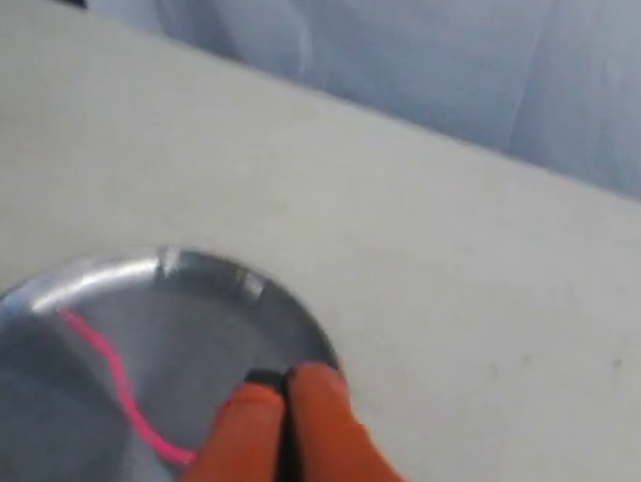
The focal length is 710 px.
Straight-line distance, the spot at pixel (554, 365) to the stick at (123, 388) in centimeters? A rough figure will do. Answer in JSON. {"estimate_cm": 29}
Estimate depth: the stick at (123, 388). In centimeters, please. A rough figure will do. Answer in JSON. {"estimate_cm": 46}
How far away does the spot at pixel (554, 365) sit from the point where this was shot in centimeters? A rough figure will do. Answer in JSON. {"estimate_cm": 50}
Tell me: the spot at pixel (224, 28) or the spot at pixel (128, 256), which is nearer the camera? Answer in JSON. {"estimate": "spot at pixel (128, 256)"}
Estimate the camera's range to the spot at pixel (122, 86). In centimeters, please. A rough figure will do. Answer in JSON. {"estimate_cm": 74}
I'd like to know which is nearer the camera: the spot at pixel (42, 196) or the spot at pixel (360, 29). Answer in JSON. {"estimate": "spot at pixel (42, 196)"}
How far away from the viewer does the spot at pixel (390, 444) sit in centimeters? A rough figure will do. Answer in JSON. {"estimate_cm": 44}
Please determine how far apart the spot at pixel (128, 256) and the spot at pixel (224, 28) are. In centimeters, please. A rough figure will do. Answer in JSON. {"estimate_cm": 60}
